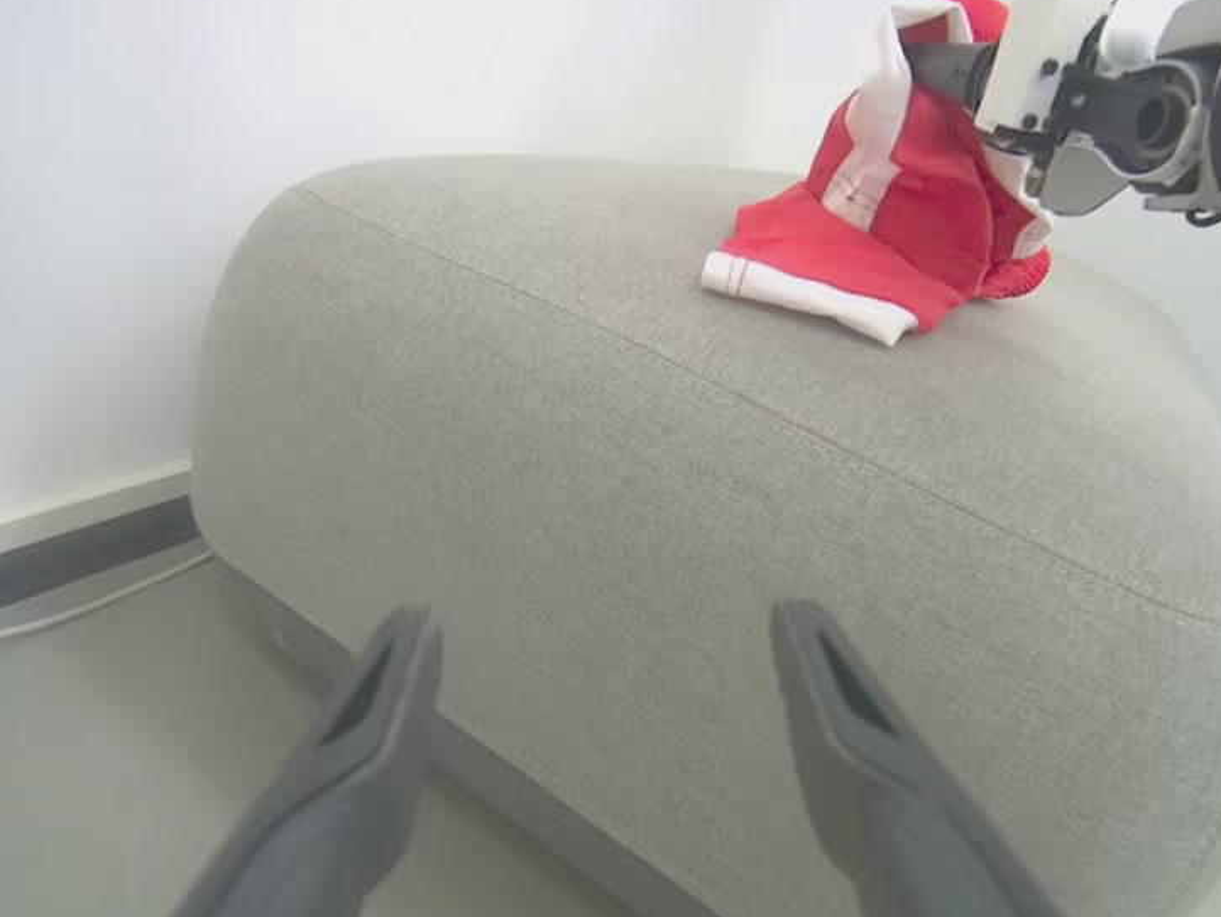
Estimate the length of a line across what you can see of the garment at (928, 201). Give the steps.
Actual size ≈ 13.4 cm
Endpoints: (828, 126), (1038, 283)
Size in pixels = √((1038 − 828)² + (283 − 126)²) = 262 px
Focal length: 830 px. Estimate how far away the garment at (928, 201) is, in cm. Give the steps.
Depth = focal length × actual size ÷ size in pixels = 830 × 13.4 ÷ 262 = 42.5 cm
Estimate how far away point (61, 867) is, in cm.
46.2
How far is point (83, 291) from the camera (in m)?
0.52
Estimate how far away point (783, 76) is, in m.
1.13
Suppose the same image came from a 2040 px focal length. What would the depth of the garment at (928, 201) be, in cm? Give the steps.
Depth = focal length × actual size ÷ size in pixels = 2040 × 13.4 ÷ 262 = 104.3 cm
